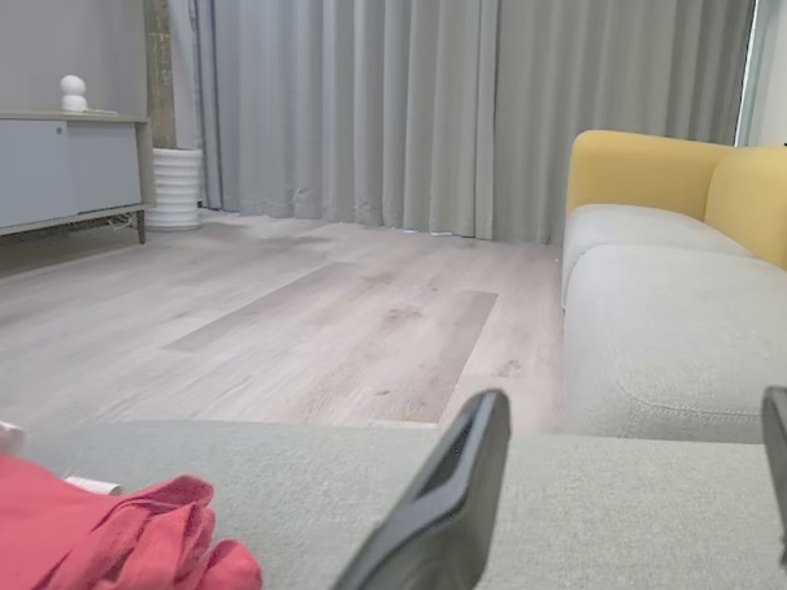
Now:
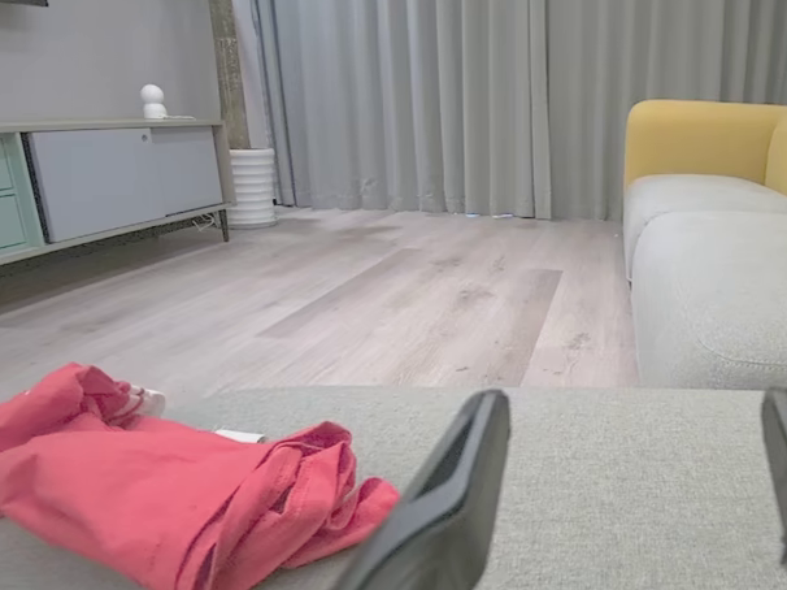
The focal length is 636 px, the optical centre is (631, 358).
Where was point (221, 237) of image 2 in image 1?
[137, 238]
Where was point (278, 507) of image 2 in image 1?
[112, 575]
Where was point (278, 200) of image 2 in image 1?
[204, 203]
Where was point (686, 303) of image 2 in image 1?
[609, 342]
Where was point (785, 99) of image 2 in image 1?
[727, 137]
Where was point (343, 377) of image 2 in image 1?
[252, 397]
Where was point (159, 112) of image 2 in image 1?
[78, 104]
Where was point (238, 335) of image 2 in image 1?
[144, 346]
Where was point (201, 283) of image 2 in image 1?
[110, 288]
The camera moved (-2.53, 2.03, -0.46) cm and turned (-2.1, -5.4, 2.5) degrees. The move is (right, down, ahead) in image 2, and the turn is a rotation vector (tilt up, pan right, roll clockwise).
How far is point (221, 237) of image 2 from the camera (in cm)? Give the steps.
Match in image 1: (137, 238)
Lens distortion: too large to triangulate
Estimated depth ~ 273.8 cm
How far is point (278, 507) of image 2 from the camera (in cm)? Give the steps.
Match in image 1: (112, 575)
Lens distortion: too large to triangulate
Estimated depth ~ 26.5 cm
